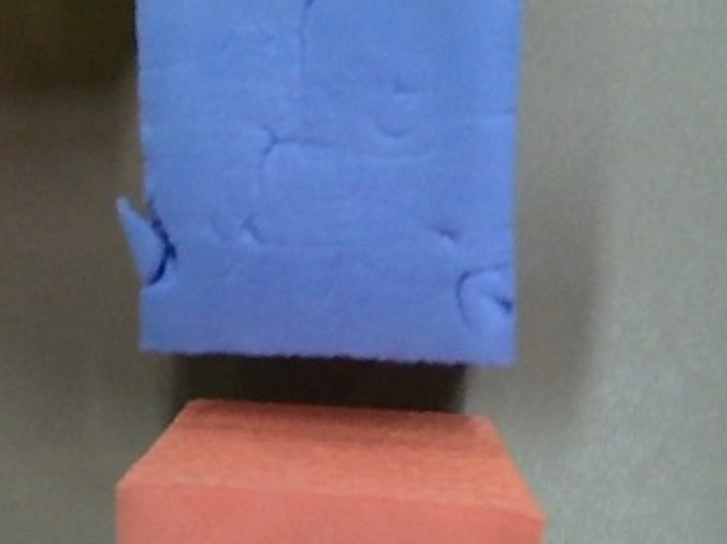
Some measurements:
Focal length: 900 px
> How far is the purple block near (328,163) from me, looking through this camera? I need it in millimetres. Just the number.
137
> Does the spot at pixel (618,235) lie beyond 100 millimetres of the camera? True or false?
True.
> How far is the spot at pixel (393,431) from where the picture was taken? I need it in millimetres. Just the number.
160
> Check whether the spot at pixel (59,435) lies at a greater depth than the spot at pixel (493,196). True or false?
True.
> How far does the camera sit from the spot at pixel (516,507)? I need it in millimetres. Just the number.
126
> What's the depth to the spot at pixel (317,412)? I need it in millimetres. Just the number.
170
